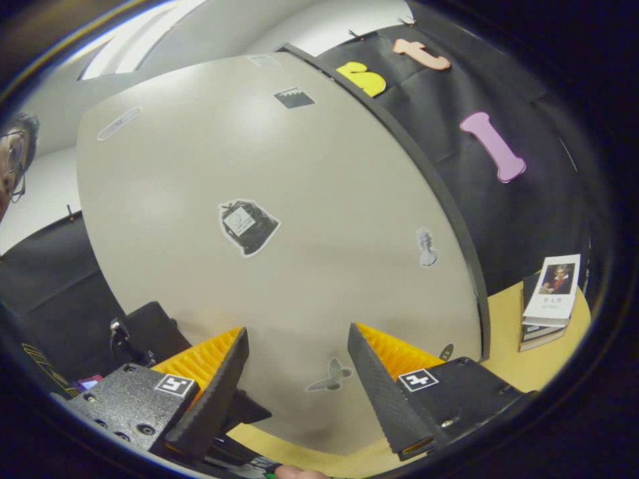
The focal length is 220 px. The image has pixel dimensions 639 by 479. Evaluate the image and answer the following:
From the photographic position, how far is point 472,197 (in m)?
0.594

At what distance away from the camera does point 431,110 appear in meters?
0.582

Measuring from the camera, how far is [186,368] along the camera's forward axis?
0.237 ft

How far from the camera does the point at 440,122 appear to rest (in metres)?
0.580

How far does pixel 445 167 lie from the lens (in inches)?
24.49

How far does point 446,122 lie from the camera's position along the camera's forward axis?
56.7cm

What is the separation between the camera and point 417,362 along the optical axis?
8.7 centimetres

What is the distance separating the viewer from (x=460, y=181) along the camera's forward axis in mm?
606

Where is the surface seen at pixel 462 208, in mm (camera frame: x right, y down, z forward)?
(503, -123, 620)

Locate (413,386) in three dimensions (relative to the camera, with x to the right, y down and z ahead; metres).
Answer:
(0.042, 0.068, 0.063)

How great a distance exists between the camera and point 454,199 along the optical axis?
62.8 cm

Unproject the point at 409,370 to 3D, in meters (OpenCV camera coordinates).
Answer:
(0.047, 0.073, 0.081)
